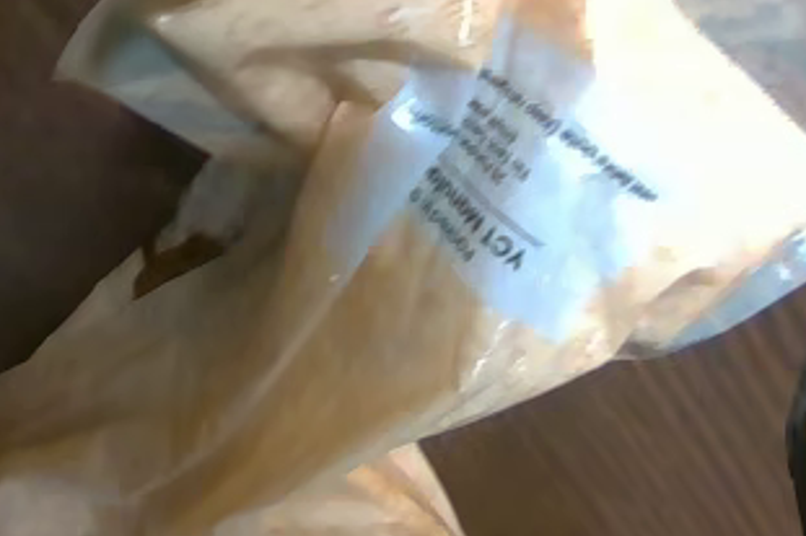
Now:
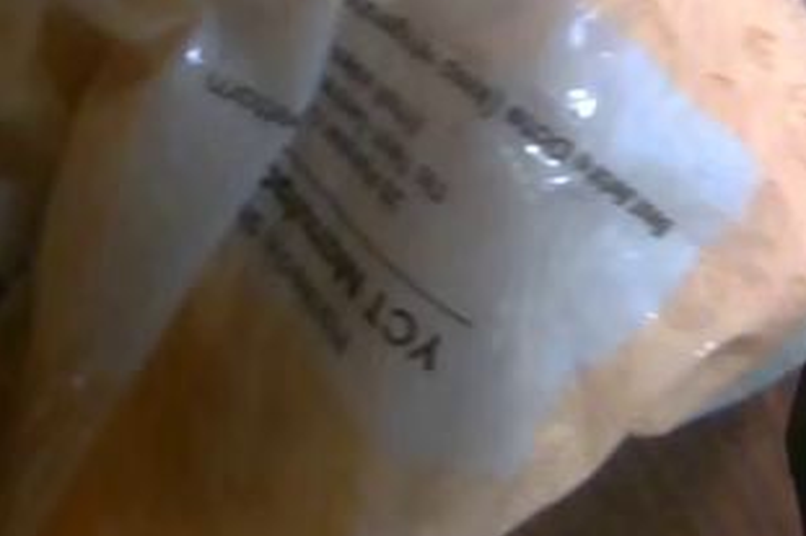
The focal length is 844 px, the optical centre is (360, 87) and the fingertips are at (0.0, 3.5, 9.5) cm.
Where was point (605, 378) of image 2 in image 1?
[618, 287]
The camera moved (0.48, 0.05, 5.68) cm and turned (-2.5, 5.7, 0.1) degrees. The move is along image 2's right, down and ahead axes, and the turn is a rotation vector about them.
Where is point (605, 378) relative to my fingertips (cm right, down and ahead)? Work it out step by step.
In image 1: (618, 287)
Lens distortion: small
Without the rotation = (618, 287) rotated by (2.5, -5.7, -0.1) degrees = (527, 244)
Disparity in y = 244 − 378 = -134 px
Pixels from centre = 244 − 87 = 157 px
Depth = (focal length × move down − pixels from centre × move ahead) ÷ disparity = (844 × 0.05 − 157 × 5.68) ÷ (-134) = (42.2 − 891.76) ÷ (-134) = -849.56 ÷ (-134) = 6.3 cm
Right of the camera = (x − centre x) × depth ÷ focal length = (605 − 360) × 6.3 ÷ 844 = 1.8 cm
Down from the camera = (y − centre y) × depth ÷ focal length = (378 − 87) × 6.3 ÷ 844 = 2.2 cm
Offset = (right, down, depth) − fingertips = (1.8, 2.2, 6.3) − (0.0, 3.5, 9.5) = (1.8, -1.3, -3.2) cm
Between the fingers? no
